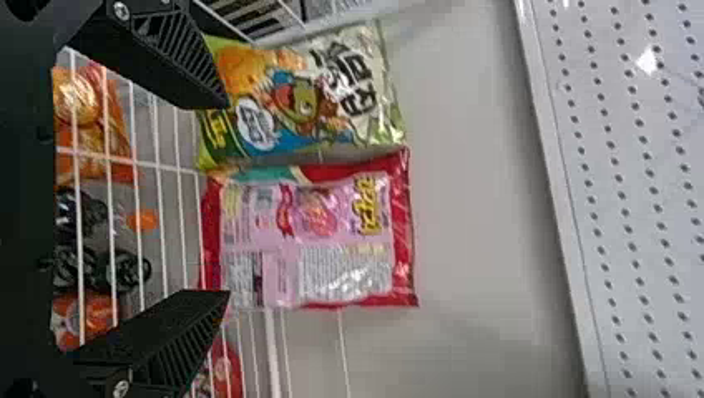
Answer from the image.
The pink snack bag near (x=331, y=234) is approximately 21.6 centimeters in width.
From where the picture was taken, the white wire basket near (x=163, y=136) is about 52.5 centimeters away.
